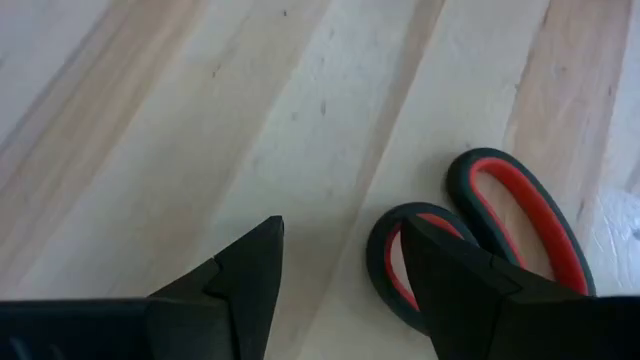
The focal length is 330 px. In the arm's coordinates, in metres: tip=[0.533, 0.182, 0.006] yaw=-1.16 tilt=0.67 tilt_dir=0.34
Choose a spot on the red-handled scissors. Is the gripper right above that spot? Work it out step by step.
Red-handled scissors: pixel (483, 231)
Where the gripper would land: (347, 237)
Offset right in the picture ≈ 0.050 m
Offset up in the picture ≈ 0.002 m
Picture right, in the arm's axes = (cos(yaw), sin(yaw)) = (cos(-1.16), sin(-1.16)) = (0.399, -0.917)
Picture up, in the arm's axes = (-sin(yaw), cos(yaw)) = (0.917, 0.399)
Move = offset right × picture right + offset up × picture up = 0.050 × (0.399, -0.917) + 0.002 × (0.917, 0.399) = (0.022, -0.045) m
New position = tip + move = (0.533, 0.182) + (0.022, -0.045) = (0.555, 0.137) m
Length of the move = √(0.022² + (-0.045)²) = 0.050 m
Lined up (within 0.02 m)? 0.050 ≥ 0.02, so no
